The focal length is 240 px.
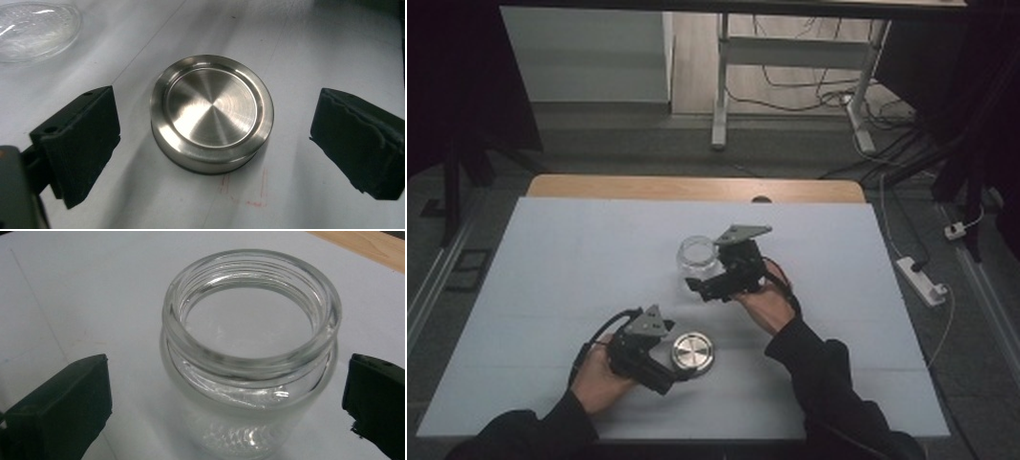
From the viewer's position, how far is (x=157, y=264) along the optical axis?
0.28 meters

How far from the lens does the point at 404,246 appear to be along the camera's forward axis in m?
0.30

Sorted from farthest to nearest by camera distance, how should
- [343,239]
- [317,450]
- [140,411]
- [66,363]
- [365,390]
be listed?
1. [343,239]
2. [66,363]
3. [140,411]
4. [317,450]
5. [365,390]

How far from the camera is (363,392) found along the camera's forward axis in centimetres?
8.2

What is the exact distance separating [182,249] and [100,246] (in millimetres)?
108

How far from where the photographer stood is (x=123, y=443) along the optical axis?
0.16 m

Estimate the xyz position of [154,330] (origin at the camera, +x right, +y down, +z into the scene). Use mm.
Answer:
(-43, -13, 216)

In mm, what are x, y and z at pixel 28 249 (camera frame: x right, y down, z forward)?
(-227, -126, 316)

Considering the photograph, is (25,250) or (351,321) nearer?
(351,321)

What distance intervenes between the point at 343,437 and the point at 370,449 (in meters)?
0.01

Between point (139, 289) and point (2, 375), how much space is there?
14.0cm

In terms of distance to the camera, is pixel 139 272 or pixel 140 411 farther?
pixel 139 272

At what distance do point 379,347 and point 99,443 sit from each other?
0.22m

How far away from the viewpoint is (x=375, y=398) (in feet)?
0.26

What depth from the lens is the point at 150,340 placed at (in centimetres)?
20.9

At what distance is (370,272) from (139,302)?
23.1cm

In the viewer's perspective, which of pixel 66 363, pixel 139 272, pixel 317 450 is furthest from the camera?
pixel 139 272

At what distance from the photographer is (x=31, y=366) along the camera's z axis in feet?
0.66

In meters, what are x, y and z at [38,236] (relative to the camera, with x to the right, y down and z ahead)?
(-0.227, -0.152, 0.335)

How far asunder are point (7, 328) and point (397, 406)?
11.65 inches

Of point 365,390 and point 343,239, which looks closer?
point 365,390

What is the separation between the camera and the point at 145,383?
18.4cm

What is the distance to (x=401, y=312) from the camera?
0.670 feet
